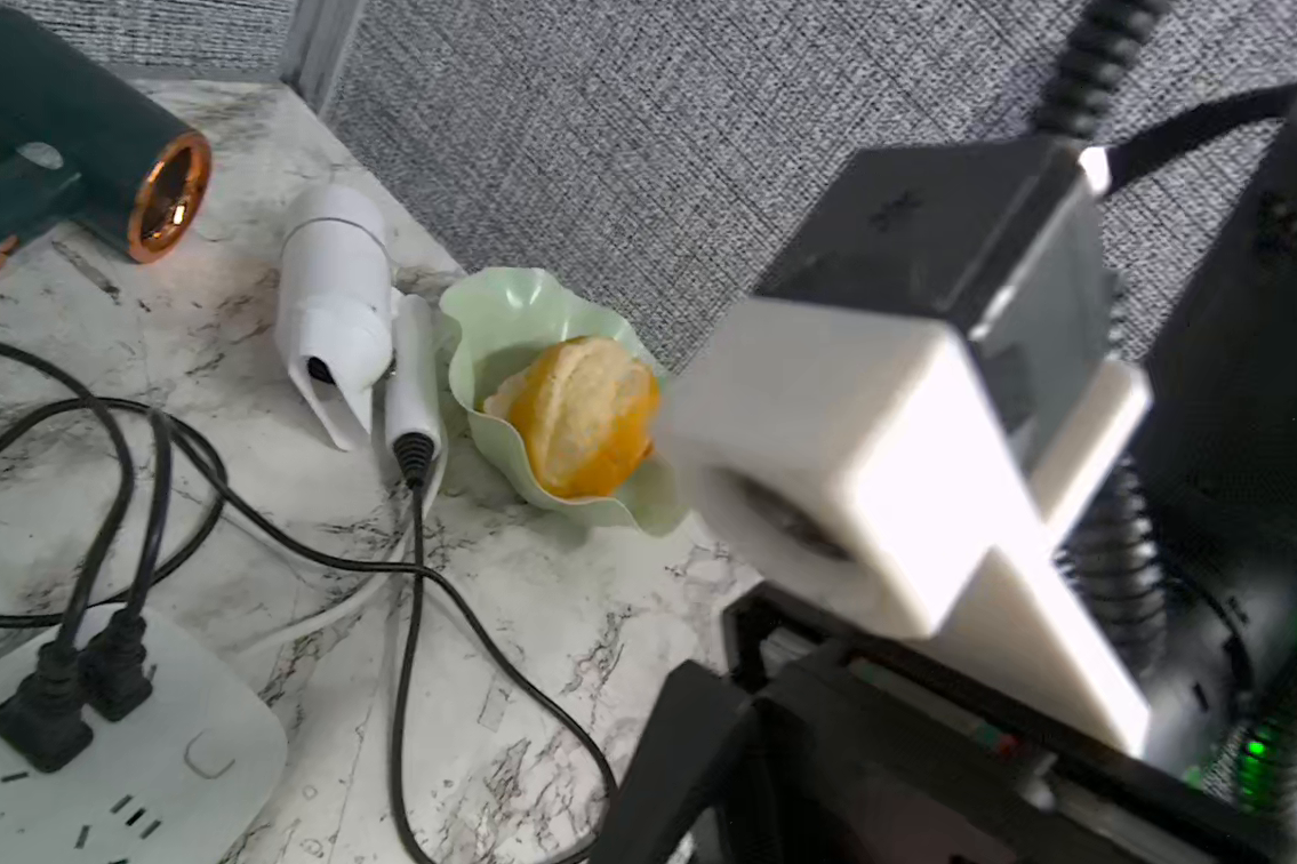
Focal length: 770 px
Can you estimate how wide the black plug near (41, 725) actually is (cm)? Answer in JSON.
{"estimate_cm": 3.0}
